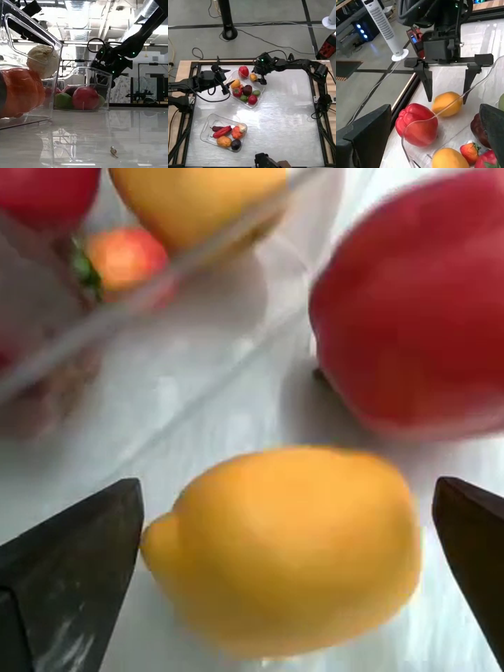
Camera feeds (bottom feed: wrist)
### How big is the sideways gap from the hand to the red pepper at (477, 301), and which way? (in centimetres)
right by 4.5 centimetres

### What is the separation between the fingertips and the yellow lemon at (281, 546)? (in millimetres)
~18 millimetres

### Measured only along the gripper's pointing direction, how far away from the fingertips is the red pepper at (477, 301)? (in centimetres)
~1.6 centimetres

